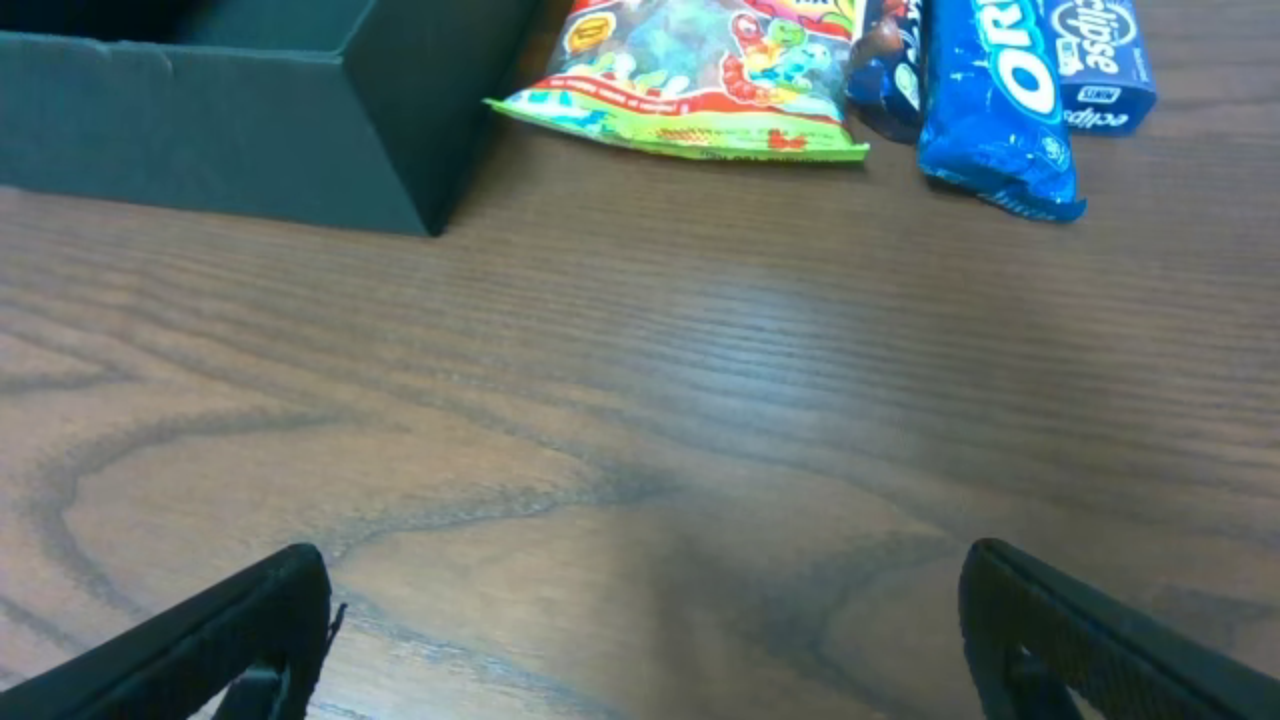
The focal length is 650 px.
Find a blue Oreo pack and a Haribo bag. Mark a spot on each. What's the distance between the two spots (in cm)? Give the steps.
Blue Oreo pack: at (993, 139), depth: about 21.8 cm
Haribo bag: at (691, 79), depth: about 25.9 cm
Offset in the image plane: about 10.5 cm
Depth offset = 25.9 - 21.8 = 4.1 cm
Total distance = sqrt(offset in the image plane^2 + depth offset^2) = sqrt(10.5^2 + 4.1^2) = 11.3 cm
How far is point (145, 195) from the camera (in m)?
0.264
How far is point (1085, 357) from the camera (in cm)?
20.8
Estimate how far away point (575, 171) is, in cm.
26.4
